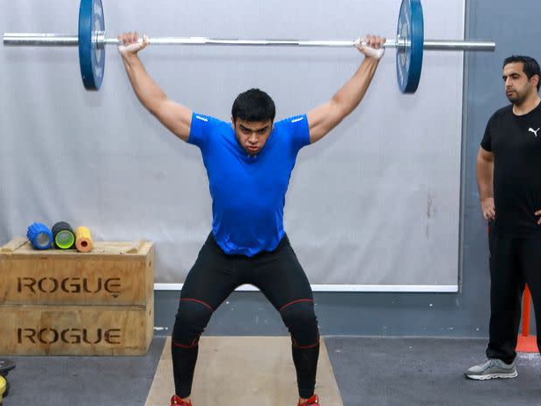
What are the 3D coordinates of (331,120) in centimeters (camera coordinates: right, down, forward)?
(21, -28, 300)

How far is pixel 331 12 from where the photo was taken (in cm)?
412

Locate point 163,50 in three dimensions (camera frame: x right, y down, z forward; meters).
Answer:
(-0.51, -0.72, 4.11)

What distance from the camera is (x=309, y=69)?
4.14 m

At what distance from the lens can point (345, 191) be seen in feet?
13.9

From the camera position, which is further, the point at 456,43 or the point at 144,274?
the point at 144,274

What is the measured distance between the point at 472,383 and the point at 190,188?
158cm

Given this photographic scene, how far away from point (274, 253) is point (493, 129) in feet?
3.85

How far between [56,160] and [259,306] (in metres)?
1.21

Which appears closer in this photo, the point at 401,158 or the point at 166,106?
the point at 166,106

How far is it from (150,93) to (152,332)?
1619 millimetres

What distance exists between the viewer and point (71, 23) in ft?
13.3

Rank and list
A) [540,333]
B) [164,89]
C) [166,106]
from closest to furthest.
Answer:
[166,106] < [540,333] < [164,89]

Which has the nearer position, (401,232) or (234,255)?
(234,255)

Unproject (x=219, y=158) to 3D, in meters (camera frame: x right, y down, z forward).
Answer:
(-0.17, -0.15, 2.92)

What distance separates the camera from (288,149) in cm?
297

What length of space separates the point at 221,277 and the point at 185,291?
0.13 meters

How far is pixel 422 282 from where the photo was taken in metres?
4.31

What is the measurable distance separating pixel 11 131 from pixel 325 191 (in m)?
1.52

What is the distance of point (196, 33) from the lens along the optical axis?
411 cm

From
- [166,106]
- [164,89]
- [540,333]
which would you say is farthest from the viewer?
[164,89]

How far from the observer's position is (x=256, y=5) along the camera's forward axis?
13.5 ft

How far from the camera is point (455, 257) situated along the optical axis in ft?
14.1
